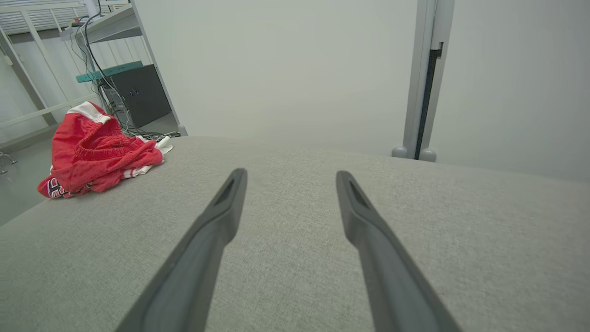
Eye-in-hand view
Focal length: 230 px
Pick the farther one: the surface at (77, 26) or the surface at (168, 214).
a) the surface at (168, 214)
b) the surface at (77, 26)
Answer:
b
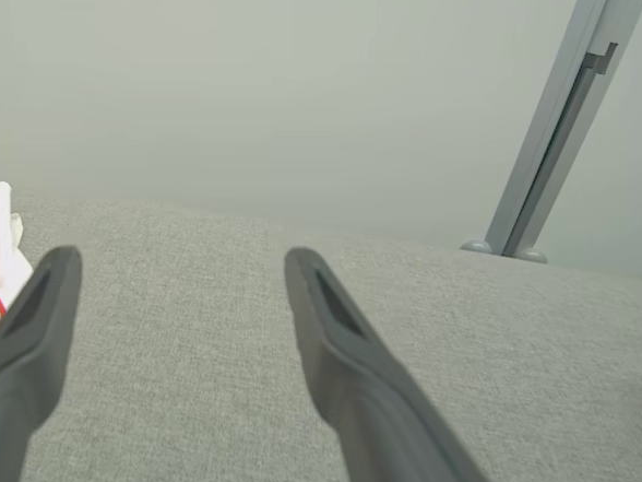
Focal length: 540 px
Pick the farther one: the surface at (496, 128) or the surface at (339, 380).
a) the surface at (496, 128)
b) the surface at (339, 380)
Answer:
a
